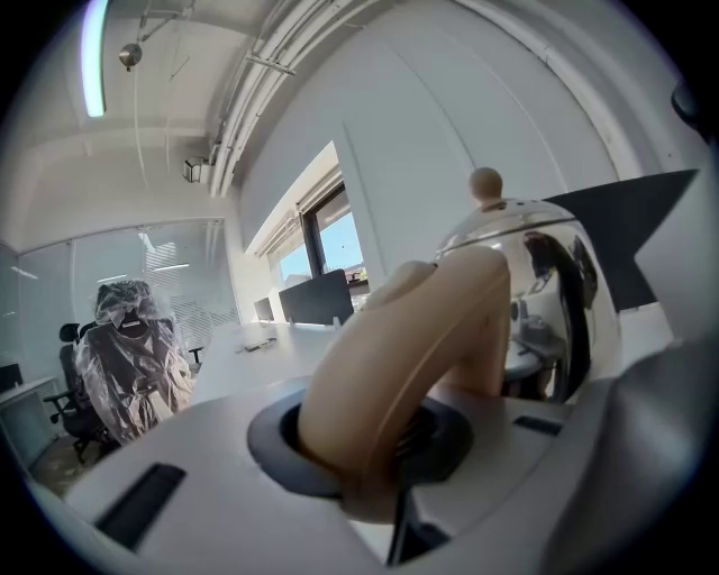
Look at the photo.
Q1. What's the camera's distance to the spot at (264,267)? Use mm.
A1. 2489 millimeters

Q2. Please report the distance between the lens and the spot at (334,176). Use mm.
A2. 1080 millimeters

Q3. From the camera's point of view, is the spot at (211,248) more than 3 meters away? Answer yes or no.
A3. no

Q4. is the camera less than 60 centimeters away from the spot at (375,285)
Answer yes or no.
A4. no

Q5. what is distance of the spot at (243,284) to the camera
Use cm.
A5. 222.8 centimeters

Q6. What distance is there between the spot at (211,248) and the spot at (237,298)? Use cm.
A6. 82.2 centimeters

